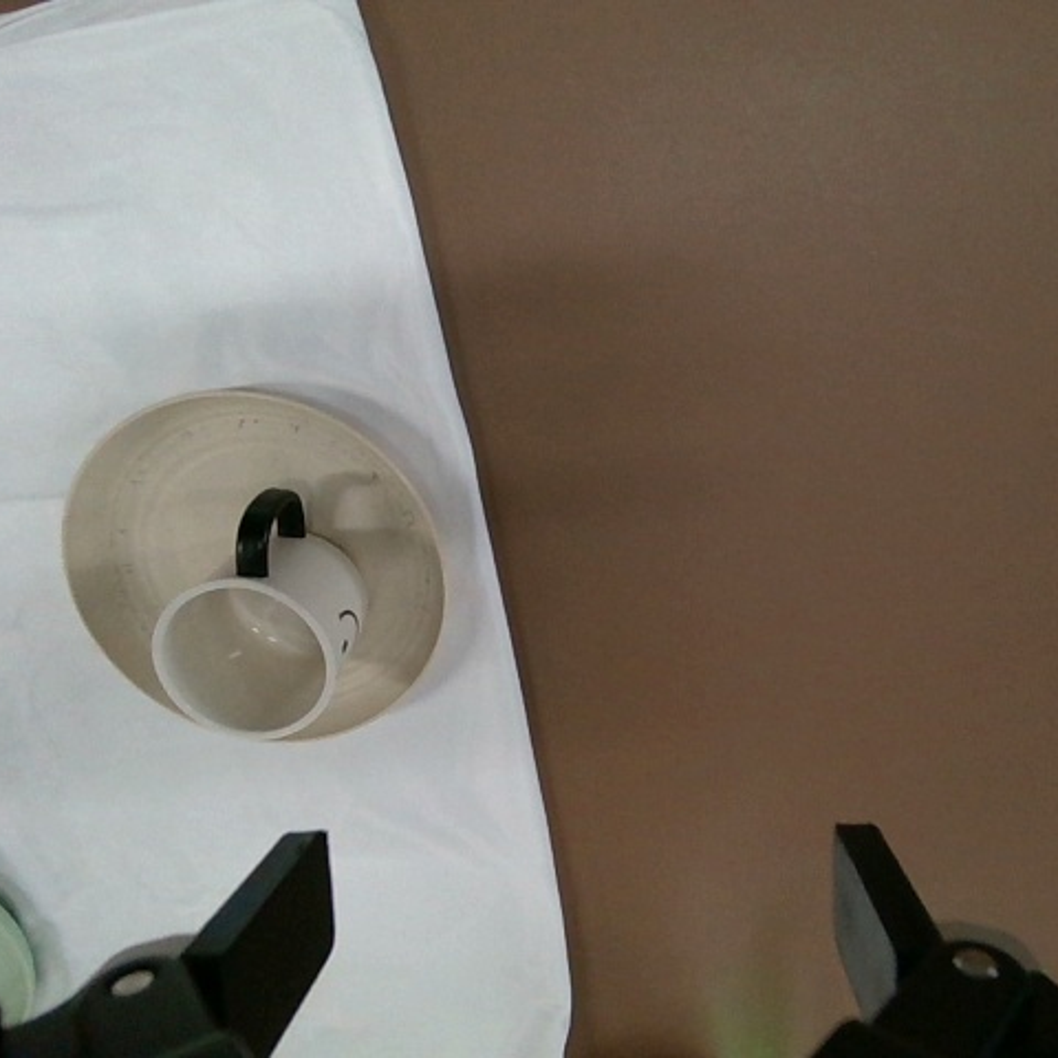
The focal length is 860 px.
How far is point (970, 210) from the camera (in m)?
0.456
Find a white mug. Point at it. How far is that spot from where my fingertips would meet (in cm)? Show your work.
Where the fingertips would meet: pixel (584, 843), depth: about 16.4 cm
White mug: pixel (250, 649), depth: about 52.1 cm
Ahead = object depth - fingertip depth = 52.1 - 16.4 = 35.7 cm
Right of the fingertips: about -22.9 cm
Down from the fingertips: about 1.2 cm
Straight-line distance = sqrt(ahead^2 + right^2 + down^2) = sqrt(35.7^2 + (-22.9)^2 + 1.2^2) = 42.4 cm
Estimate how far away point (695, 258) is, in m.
0.466
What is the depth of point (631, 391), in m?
0.491
